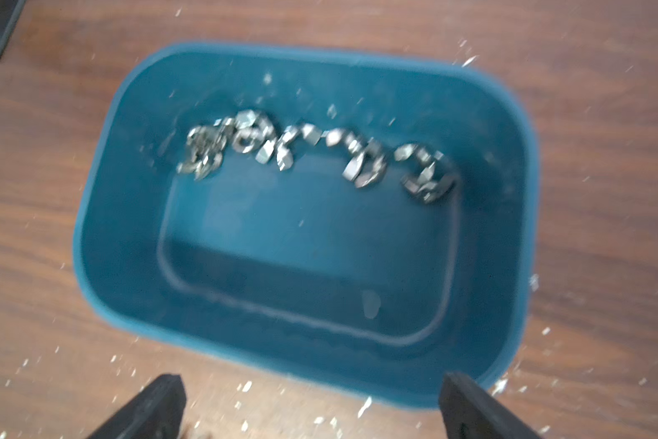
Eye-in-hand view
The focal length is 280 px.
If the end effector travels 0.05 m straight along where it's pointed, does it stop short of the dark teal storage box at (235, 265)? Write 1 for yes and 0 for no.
1
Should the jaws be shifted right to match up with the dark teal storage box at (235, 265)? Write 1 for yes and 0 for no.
0
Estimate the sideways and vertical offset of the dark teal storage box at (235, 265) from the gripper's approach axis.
left 0.052 m, down 0.034 m
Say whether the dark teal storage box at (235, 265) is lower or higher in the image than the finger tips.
higher
